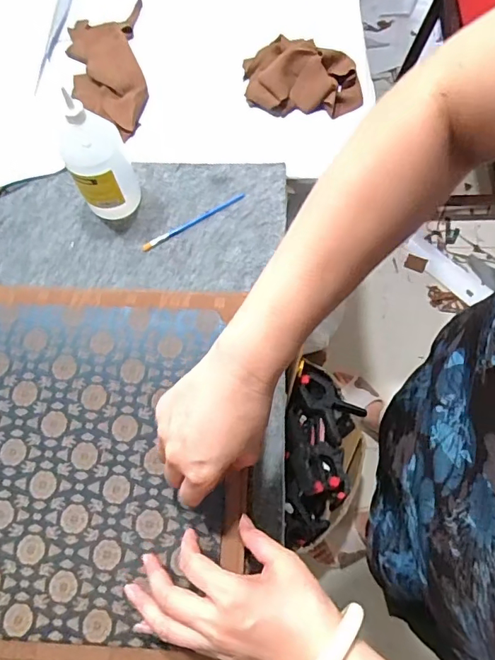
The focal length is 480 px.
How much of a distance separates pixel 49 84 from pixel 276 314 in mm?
754

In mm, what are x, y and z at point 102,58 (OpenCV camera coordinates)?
(-244, -458, 810)

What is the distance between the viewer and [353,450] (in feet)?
3.32

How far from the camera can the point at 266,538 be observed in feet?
1.30

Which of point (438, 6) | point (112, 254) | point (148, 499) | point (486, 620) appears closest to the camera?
point (486, 620)

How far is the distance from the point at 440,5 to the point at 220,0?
82.2 cm

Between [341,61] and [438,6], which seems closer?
[341,61]

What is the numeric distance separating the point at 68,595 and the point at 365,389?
1.05 meters

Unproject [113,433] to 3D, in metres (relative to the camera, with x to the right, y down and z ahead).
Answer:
(-0.126, 0.098, 0.454)

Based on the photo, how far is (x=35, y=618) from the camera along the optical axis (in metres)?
0.41

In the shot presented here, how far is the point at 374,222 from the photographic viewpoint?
312mm

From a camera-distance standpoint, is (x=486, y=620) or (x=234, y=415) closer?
(x=486, y=620)

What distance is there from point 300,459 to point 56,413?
616mm

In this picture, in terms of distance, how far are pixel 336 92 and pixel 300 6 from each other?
0.29 m

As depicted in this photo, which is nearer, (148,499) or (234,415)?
(234,415)

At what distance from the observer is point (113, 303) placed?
49.5cm

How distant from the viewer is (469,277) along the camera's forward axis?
57.14 inches

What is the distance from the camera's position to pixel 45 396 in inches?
18.38

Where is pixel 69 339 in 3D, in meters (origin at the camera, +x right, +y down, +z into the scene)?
(-0.182, 0.010, 0.491)

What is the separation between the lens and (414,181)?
30.3 cm

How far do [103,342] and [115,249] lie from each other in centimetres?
24.7

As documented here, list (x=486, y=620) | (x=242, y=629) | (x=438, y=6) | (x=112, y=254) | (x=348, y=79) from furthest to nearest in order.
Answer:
(x=438, y=6)
(x=348, y=79)
(x=112, y=254)
(x=242, y=629)
(x=486, y=620)

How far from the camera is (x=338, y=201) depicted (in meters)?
0.31
